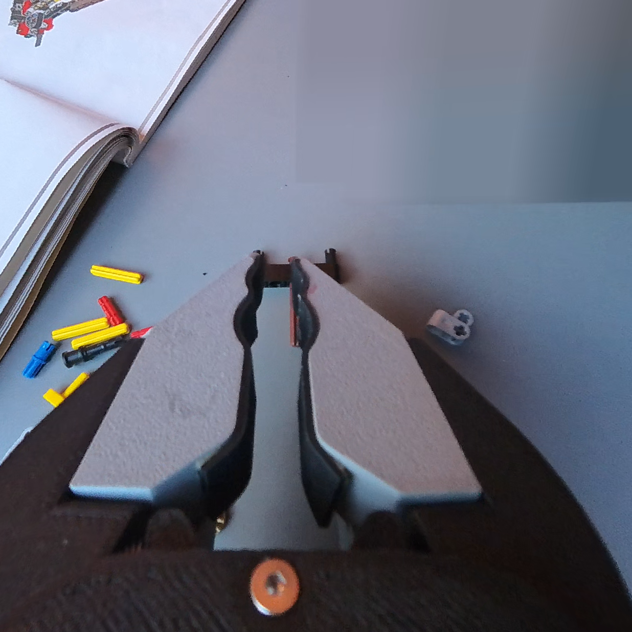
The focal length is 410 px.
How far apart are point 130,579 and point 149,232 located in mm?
165

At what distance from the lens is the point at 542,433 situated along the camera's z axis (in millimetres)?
163

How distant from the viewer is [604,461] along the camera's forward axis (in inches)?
6.31

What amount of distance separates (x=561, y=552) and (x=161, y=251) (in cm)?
17.3

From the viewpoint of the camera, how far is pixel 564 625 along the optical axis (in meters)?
0.05

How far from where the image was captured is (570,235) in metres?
0.19

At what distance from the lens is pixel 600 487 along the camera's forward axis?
0.16m

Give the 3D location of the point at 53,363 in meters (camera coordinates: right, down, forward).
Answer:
(-0.111, 0.019, 0.163)

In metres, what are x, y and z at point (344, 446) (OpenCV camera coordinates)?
(0.004, 0.022, 0.073)

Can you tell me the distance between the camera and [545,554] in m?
0.06

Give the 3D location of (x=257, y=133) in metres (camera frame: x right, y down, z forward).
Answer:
(-0.032, -0.096, 0.210)

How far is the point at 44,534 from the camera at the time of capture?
5.6 centimetres

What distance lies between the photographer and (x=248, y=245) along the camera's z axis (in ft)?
0.61

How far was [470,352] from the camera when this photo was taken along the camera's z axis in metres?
0.17

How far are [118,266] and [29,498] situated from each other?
0.14 meters

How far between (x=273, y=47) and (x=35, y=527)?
258 millimetres
